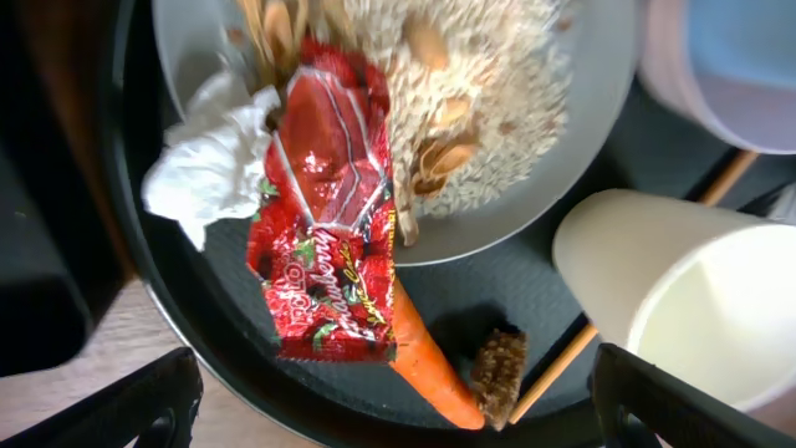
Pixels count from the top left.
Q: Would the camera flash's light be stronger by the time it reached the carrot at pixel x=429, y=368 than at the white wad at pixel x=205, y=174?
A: no
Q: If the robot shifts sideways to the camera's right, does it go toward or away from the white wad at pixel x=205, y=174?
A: away from
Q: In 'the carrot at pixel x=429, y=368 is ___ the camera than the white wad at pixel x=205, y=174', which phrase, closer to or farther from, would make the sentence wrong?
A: closer to
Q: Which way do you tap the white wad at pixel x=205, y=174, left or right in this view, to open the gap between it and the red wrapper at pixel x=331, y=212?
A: left
